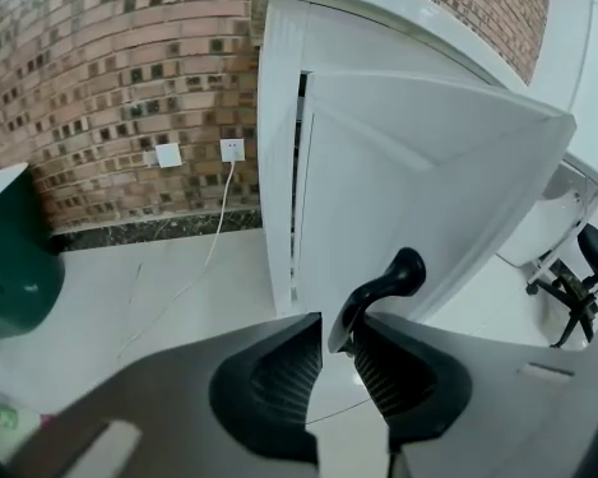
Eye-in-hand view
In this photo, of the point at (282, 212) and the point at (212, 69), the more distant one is the point at (212, 69).
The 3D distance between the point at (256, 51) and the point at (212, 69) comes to 0.156 m.
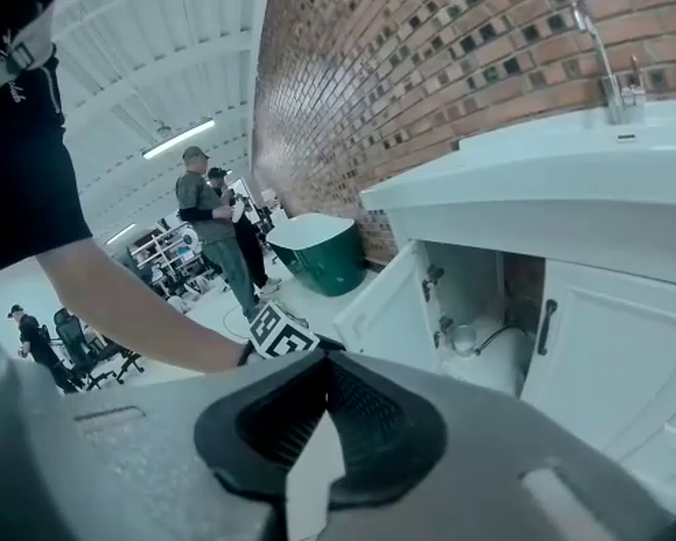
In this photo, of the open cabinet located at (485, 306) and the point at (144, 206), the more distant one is the point at (144, 206).
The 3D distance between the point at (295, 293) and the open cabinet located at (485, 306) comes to 1.816 m.
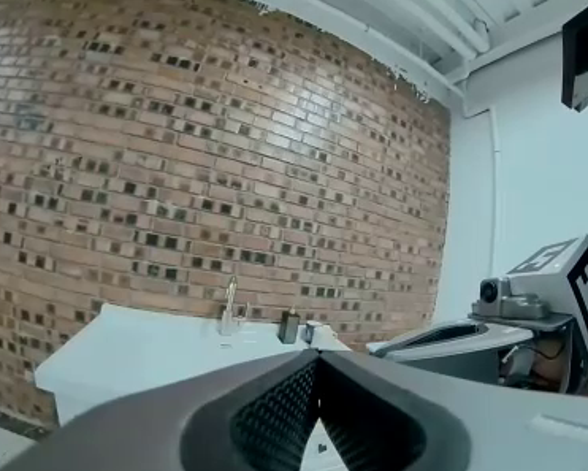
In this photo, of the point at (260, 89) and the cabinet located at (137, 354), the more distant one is the point at (260, 89).
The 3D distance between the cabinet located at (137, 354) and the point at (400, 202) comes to 1.466 m.
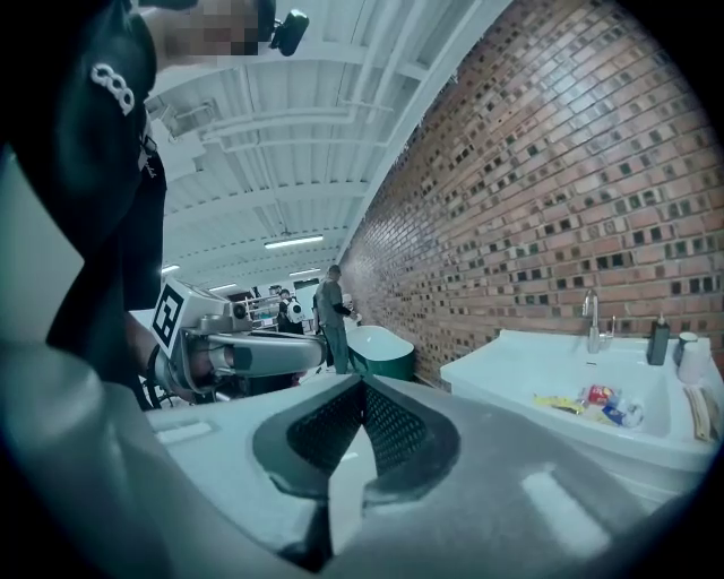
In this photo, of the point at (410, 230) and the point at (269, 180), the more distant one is the point at (269, 180).
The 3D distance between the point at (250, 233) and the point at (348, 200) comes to 2.266 m.
